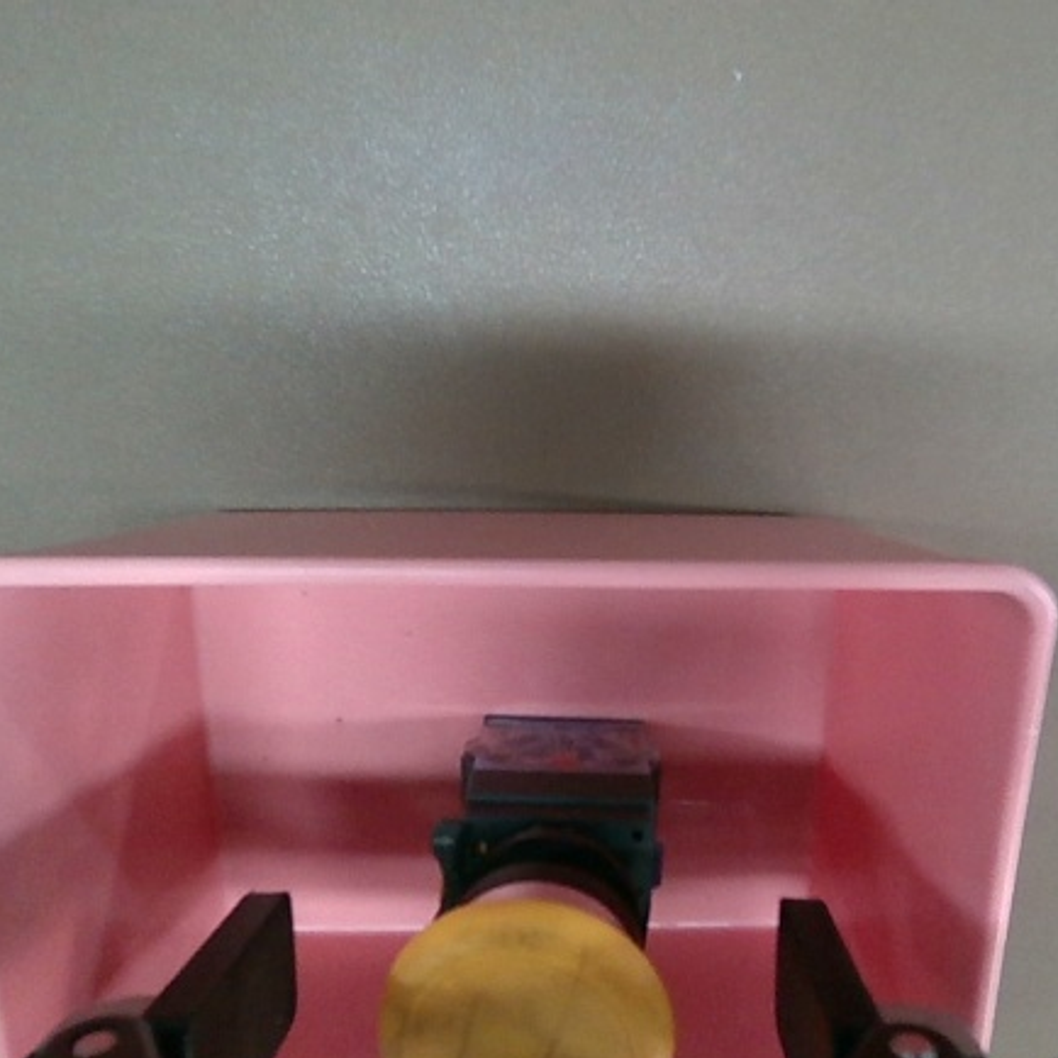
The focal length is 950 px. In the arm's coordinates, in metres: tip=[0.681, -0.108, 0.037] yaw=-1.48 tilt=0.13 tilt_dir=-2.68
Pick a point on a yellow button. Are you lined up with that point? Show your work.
Yellow button: at (527, 1037)
Going straight down, the gripper lands at: (543, 932)
Gap right in the picture ~ -0.002 m
Gap up in the picture ~ 0.013 m, ignoring height (the point only appears below the landing spot because of the viewpoint)
Picture right, in the arm's axes = (cos(yaw), sin(yaw)) = (cos(-1.48), sin(-1.48)) = (0.091, -0.996)
Picture up, in the arm's axes = (-sin(yaw), cos(yaw)) = (0.996, 0.091)
Move = gap right * picture right + gap up * picture up = -0.002 * (0.091, -0.996) + 0.013 * (0.996, 0.091) = (0.013, 0.003) m
Goal = tip + move = (0.681, -0.108) + (0.013, 0.003) = (0.694, -0.105) m
Length of the move = sqrt(0.013**2 + 0.003**2) = 0.013 m
Lined up (within 0.02 m)? 0.013 < 0.02, so yes
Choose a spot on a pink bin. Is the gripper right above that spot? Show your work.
Pink bin: at (40, 730)
Going straight down, the gripper lands at: (543, 932)
Gap right in the picture ~ -0.070 m
Gap up in the picture ~ 0.047 m
Picture right, in the arm's axes = (cos(yaw), sin(yaw)) = (cos(-1.48), sin(-1.48)) = (0.091, -0.996)
Picture up, in the arm's axes = (-sin(yaw), cos(yaw)) = (0.996, 0.091)
Move = gap right * picture right + gap up * picture up = -0.070 * (0.091, -0.996) + 0.047 * (0.996, 0.091) = (0.040, 0.074) m
Goal = tip + move = (0.681, -0.108) + (0.040, 0.074) = (0.721, -0.034) m
Length of the move = sqrt(0.040**2 + 0.074**2) = 0.084 m
Lined up (within 0.02 m)? 0.084 >= 0.02, so no
